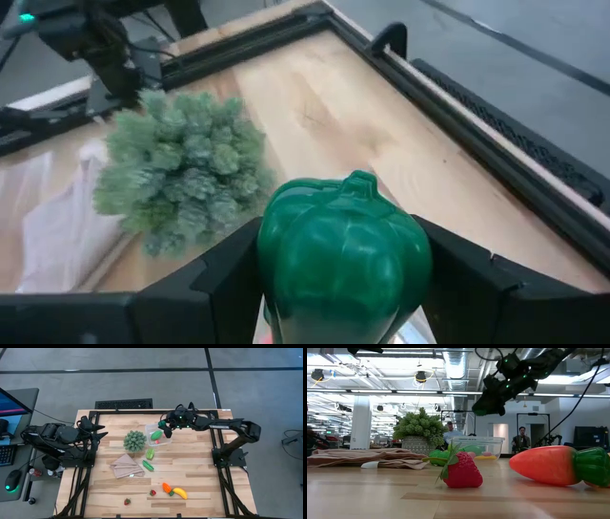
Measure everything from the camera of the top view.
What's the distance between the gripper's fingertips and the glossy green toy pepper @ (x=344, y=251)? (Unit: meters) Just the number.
0.039
